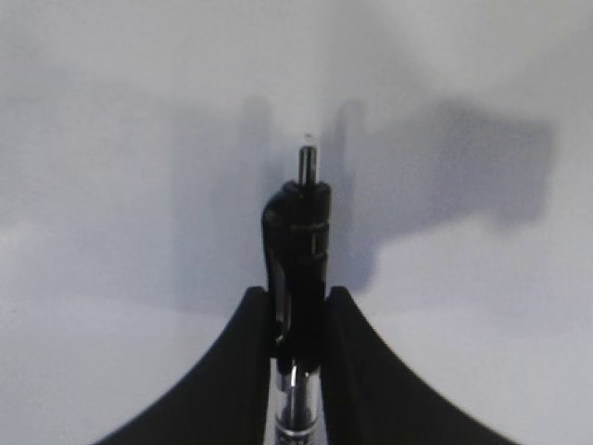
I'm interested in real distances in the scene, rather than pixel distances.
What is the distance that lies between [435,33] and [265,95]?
41 mm

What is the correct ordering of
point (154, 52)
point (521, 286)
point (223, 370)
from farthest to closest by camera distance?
point (521, 286)
point (154, 52)
point (223, 370)

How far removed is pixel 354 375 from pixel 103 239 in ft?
0.257

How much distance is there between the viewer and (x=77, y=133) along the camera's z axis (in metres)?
0.112

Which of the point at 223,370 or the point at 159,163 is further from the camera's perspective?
the point at 159,163

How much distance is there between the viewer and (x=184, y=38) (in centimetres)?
10.4

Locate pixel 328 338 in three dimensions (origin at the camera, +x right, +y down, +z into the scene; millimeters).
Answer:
(6, 28, 97)

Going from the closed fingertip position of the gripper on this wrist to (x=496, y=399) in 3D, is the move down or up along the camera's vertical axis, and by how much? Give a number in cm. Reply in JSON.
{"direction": "down", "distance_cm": 3.4}

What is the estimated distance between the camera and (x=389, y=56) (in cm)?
10.5

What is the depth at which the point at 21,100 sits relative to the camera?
10.9 centimetres

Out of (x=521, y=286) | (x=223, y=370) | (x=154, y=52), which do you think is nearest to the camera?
(x=223, y=370)

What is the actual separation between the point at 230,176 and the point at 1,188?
5.8 cm

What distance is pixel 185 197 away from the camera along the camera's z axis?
11.8cm

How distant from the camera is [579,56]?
0.346ft

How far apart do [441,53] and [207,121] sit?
5.7 cm

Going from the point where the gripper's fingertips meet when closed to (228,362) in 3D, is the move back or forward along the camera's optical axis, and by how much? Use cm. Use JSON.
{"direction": "back", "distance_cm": 4.0}

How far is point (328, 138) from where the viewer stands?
112 millimetres

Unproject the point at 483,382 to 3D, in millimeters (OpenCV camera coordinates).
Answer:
(56, 53, 138)

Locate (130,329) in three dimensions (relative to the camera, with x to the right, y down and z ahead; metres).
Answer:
(-0.048, 0.036, 0.132)

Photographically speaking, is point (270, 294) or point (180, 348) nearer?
point (270, 294)

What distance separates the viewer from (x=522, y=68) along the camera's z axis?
10.6 centimetres

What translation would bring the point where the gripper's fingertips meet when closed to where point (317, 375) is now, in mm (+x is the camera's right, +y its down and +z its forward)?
(6, 19, -3)

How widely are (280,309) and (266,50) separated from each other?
0.061 m

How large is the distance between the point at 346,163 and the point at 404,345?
0.190 ft

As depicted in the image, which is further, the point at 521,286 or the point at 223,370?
the point at 521,286

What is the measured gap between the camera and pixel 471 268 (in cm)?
12.5

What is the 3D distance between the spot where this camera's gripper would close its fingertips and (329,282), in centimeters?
1.2
